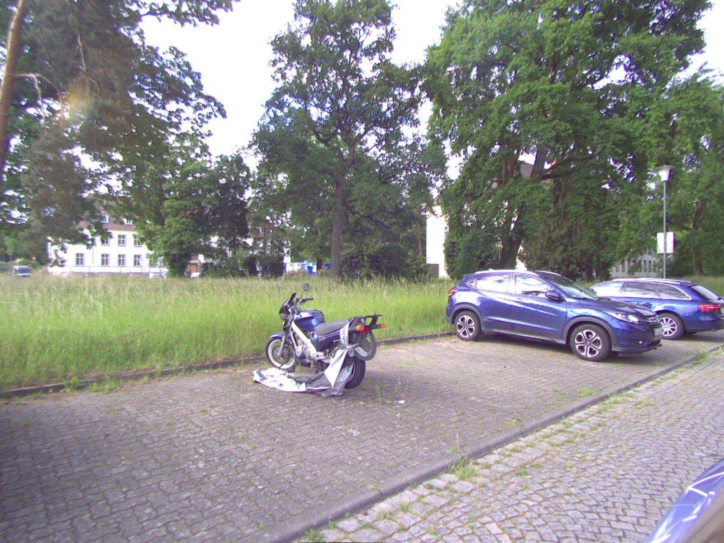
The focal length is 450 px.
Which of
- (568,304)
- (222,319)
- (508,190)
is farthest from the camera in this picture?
(508,190)

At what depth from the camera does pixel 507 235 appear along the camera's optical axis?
2796 centimetres

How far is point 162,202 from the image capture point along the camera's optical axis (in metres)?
46.2

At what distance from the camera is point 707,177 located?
4919cm

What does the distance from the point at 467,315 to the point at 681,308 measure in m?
5.51

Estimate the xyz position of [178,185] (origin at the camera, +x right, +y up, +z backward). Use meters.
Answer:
(-19.82, 8.89, -47.44)

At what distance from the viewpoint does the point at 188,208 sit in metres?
46.1

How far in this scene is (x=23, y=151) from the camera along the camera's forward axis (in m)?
16.6

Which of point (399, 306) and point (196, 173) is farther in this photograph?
point (196, 173)

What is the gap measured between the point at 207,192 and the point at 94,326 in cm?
5107

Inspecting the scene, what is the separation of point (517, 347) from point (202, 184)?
44.8 m

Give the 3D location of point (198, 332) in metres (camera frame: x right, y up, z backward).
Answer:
(-2.76, -1.00, -7.49)

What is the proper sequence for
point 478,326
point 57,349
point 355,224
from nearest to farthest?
point 57,349, point 478,326, point 355,224

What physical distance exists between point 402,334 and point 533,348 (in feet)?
8.75

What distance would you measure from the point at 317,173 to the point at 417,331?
14.1 metres

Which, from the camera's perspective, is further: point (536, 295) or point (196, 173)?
point (196, 173)

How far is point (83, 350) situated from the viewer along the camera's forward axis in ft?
20.3

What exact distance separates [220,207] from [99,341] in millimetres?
45271

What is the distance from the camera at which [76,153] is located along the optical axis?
19.0 metres

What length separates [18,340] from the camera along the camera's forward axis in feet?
19.2

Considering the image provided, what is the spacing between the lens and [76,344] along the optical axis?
611 centimetres

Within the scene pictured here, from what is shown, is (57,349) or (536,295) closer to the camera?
(57,349)

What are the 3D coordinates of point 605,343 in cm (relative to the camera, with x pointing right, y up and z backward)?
(434, -124, -827)
